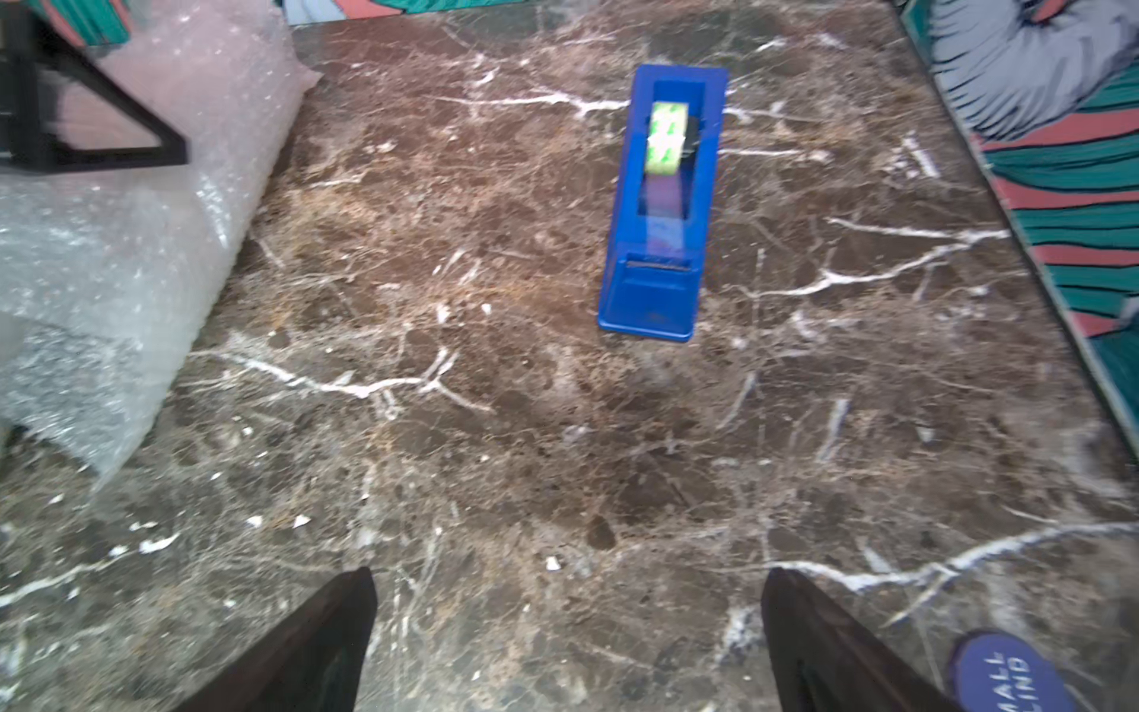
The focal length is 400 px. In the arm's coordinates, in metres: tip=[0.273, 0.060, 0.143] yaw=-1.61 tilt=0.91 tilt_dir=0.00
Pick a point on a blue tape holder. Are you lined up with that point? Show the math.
Blue tape holder: pixel (662, 203)
Where the gripper would land if it went straight down: (578, 579)
Offset right in the picture ≈ 0.051 m
Offset up in the picture ≈ 0.182 m
Picture right, in the arm's axes = (cos(yaw), sin(yaw)) = (cos(-1.61), sin(-1.61)) = (-0.039, -0.999)
Picture up, in the arm's axes = (-sin(yaw), cos(yaw)) = (0.999, -0.039)
Move = offset right × picture right + offset up × picture up = 0.051 × (-0.039, -0.999) + 0.182 × (0.999, -0.039) = (0.180, -0.058) m
Goal = tip + move = (0.273, 0.060) + (0.180, -0.058) = (0.453, 0.002) m
Length of the move = √(0.180² + (-0.058)²) = 0.189 m
Lined up (within 0.02 m)? 0.189 ≥ 0.02, so no
